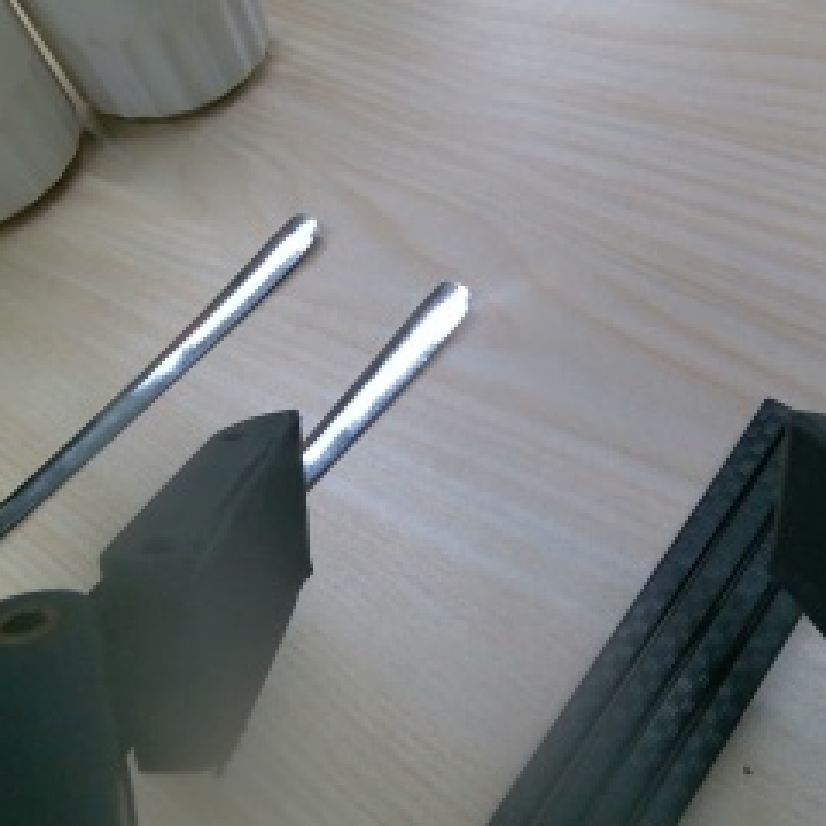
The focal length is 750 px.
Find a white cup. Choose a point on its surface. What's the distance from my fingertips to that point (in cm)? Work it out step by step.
Where the fingertips would meet: pixel (536, 455), depth ≈ 11.2 cm
White cup: pixel (156, 56), depth ≈ 19.9 cm
Ahead = object depth - fingertip depth = 19.9 - 11.2 = 8.7 cm
Right of the fingertips ≈ -9.5 cm
Down from the fingertips ≈ -10.1 cm
Total distance = √(ahead² + right² + down²) = √(8.7² + (-9.5)² + (-10.1)²) = 16.4 cm
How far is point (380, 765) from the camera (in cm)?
12.4
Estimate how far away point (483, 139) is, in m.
0.201
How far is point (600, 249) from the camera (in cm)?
17.7
